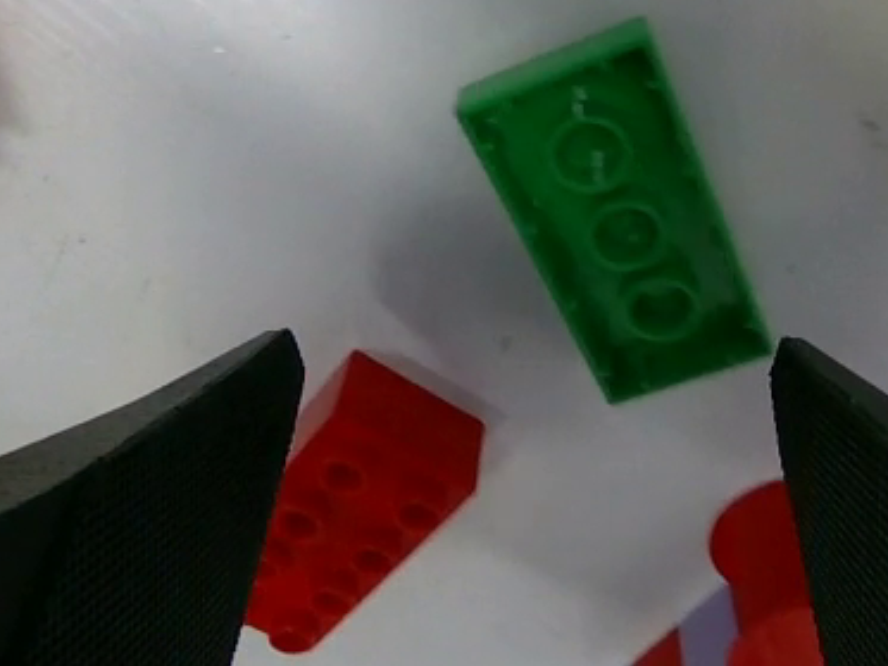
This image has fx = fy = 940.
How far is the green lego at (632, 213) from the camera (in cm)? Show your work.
Real size: about 3.0 cm
Edges: (532, 252), (707, 184)
Size in the image = sqrt((707 - 532)^2 + (252 - 184)^2) = 188 px
Distance from the camera = focal length * real size / size in the image = 940 * 3.0 / 188 = 15.0 cm
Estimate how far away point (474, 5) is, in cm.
14.2
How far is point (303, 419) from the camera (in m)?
0.177
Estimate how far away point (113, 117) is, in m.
0.153
